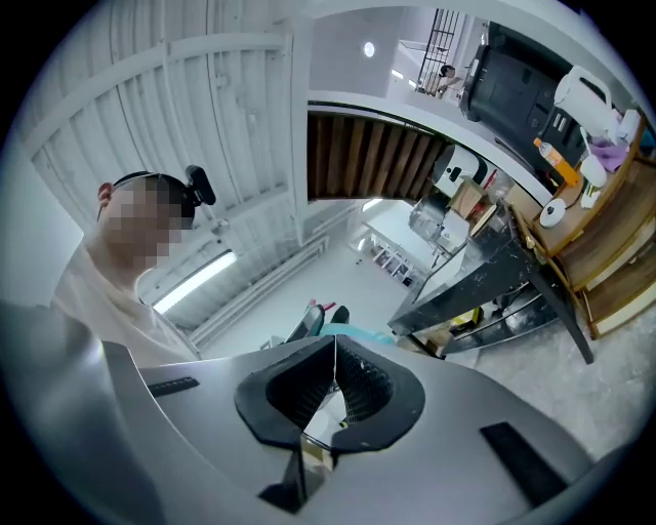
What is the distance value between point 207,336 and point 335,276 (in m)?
2.68

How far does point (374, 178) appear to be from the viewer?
2.34 meters

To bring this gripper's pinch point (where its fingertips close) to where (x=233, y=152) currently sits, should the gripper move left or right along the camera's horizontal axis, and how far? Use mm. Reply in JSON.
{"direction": "left", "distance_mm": 1008}

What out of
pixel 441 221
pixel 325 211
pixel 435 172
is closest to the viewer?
pixel 435 172

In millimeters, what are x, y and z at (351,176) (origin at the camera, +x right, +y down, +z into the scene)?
(242, -1252, 2159)

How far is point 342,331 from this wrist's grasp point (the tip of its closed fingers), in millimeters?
126

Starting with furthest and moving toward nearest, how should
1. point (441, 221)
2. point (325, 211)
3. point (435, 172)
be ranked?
point (325, 211), point (441, 221), point (435, 172)

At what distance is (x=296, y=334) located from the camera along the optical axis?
0.22 m

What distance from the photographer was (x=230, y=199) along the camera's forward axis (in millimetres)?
1498

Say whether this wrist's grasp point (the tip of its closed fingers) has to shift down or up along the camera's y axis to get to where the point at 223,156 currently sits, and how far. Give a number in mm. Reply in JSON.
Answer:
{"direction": "up", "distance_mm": 1067}

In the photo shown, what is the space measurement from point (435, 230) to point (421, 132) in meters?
1.46

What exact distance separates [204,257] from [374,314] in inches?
112.55

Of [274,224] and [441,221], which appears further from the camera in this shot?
[274,224]

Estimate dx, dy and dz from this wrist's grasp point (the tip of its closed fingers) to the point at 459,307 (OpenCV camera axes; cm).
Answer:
(54.6, 15.1, 44.1)

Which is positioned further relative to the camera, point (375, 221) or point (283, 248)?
point (375, 221)

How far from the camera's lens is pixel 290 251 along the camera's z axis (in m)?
3.06

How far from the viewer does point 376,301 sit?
9.494ft

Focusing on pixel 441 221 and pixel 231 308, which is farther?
pixel 231 308

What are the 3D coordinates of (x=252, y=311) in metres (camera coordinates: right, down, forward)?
(-1.485, 0.926, 2.523)

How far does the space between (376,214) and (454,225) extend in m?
2.50

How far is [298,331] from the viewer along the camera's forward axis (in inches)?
8.72

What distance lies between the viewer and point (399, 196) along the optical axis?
8.746 ft

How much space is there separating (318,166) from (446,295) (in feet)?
6.80

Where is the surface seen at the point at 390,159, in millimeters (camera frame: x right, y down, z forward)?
(822, -1506, 2007)

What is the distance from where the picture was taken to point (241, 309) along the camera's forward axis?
7.877 ft

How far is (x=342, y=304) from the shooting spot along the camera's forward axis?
2.81 metres

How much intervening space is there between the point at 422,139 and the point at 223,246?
3.27 m
